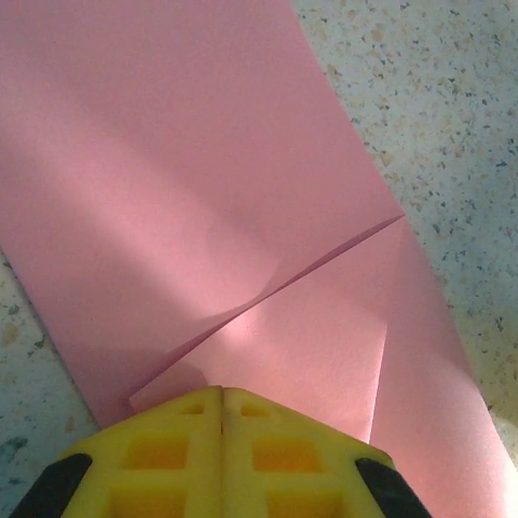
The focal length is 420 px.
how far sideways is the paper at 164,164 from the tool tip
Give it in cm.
Left 1.4 cm
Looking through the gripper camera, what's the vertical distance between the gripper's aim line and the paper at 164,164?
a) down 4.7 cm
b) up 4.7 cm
b)
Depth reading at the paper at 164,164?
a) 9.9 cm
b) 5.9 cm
a)
